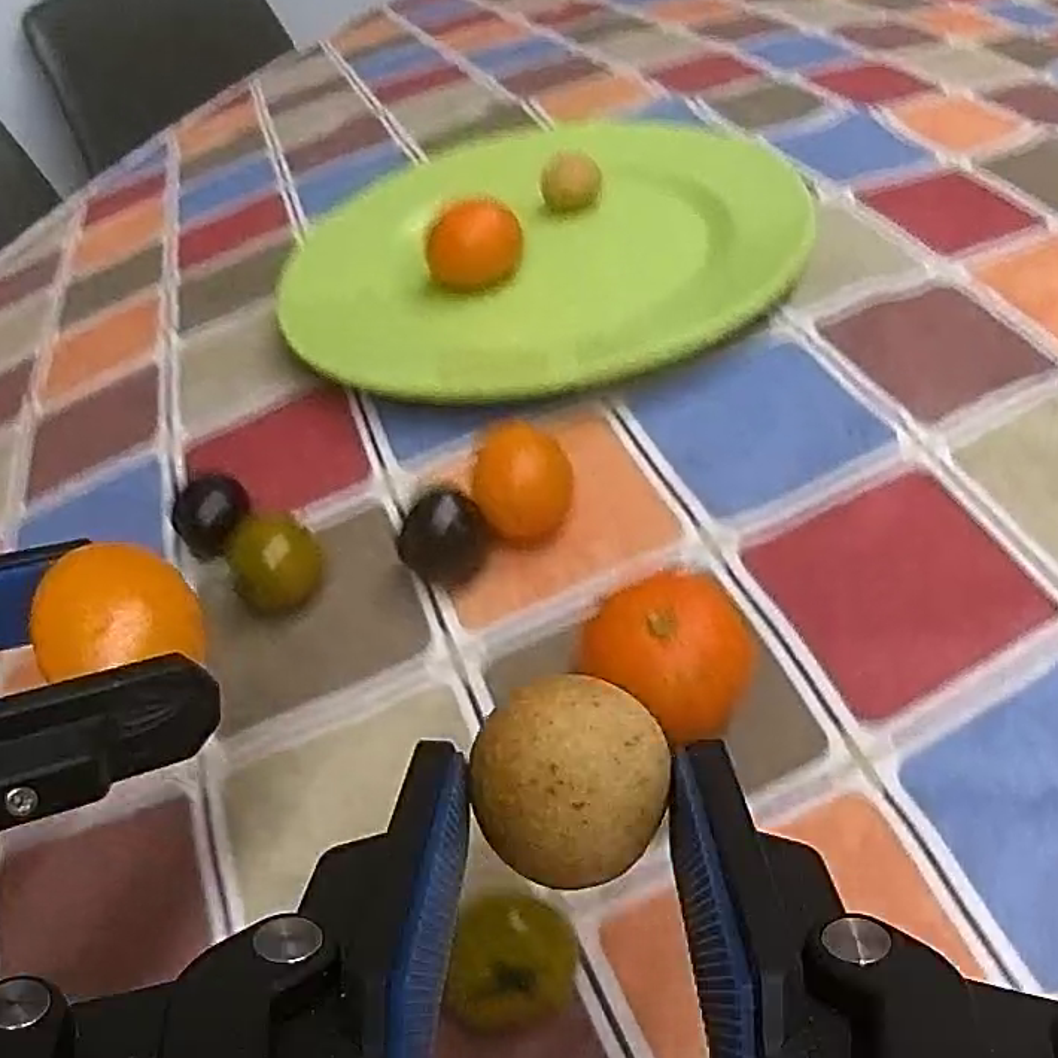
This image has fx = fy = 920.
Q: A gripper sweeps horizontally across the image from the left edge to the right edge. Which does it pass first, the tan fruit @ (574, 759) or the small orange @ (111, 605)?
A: the small orange
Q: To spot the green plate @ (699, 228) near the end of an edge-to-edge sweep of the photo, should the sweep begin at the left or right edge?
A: left
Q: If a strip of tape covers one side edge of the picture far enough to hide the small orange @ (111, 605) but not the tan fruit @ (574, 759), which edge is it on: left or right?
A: left
